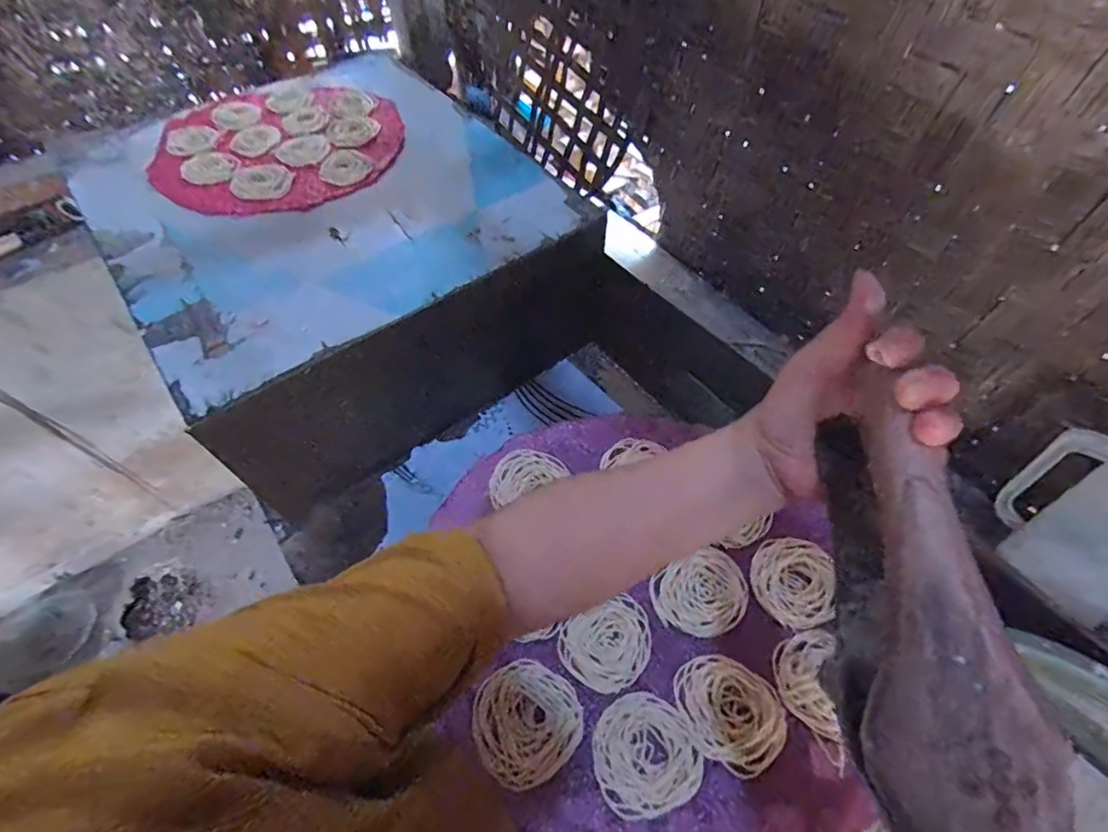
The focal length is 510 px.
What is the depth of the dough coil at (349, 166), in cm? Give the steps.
Edge pixels: (319, 168), (373, 168)
True size: about 7.4 cm
Size in pixels = 373 - 319 = 54 px
Depth = focal length * true size / size in pixels = 510 * 7.4 / 54 = 69.9 cm
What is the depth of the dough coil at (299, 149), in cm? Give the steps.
Edge pixels: (276, 157), (331, 145)
True size: about 7.9 cm
Size in pixels = sqrt((331 - 276)^2 + (157 - 145)^2) = 56 px
Depth = focal length * true size / size in pixels = 510 * 7.9 / 56 = 71.9 cm
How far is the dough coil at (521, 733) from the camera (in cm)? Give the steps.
Edge pixels: (523, 658), (523, 792)
True size: about 9.6 cm
Size in pixels = 792 - 658 = 134 px
Depth = focal length * true size / size in pixels = 510 * 9.6 / 134 = 36.5 cm
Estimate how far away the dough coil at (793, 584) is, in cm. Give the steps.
Edge pixels: (793, 537), (794, 632)
True size: about 7.9 cm
Size in pixels = sqrt((794 - 793)^2 + (632 - 537)^2) = 95 px
Depth = focal length * true size / size in pixels = 510 * 7.9 / 95 = 42.4 cm
